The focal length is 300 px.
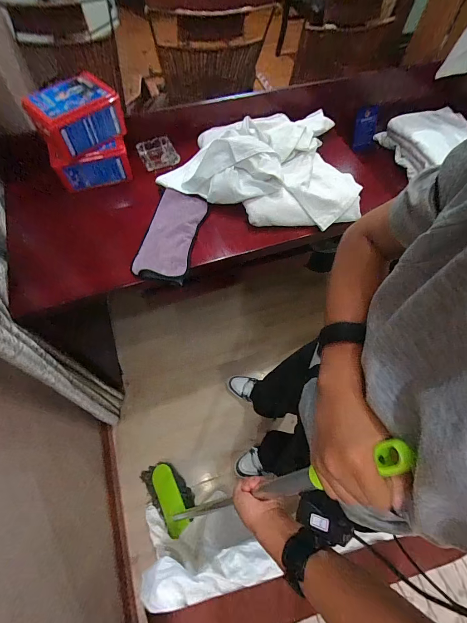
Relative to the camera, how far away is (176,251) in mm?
784

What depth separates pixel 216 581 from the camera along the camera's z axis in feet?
2.139

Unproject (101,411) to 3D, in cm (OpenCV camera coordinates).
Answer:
(-47.1, 35.8, 107.9)

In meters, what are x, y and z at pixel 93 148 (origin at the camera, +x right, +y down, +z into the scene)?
(-0.385, -0.448, 0.831)

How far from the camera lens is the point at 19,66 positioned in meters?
1.057

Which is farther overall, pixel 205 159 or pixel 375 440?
pixel 205 159

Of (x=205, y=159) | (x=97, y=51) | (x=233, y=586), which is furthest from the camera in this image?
(x=97, y=51)

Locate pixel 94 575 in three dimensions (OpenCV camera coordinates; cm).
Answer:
(-42.5, 80.7, 92.6)

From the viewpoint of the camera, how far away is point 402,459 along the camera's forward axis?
0.263 metres

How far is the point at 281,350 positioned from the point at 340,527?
1117mm

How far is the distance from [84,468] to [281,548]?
875 mm

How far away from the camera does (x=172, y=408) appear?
4.317 ft

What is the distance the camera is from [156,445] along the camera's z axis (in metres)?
1.242

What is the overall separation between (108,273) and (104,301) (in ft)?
0.784

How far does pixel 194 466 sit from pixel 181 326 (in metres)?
0.613

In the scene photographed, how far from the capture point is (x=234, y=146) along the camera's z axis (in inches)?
31.99

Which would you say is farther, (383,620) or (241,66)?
(241,66)

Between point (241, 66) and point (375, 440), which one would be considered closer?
point (375, 440)

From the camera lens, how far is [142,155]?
975 mm

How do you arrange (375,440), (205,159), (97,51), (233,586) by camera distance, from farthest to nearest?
(97,51), (205,159), (233,586), (375,440)

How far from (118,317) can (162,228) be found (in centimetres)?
72.5

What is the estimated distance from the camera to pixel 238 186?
2.740 ft

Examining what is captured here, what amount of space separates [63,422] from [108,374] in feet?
0.925
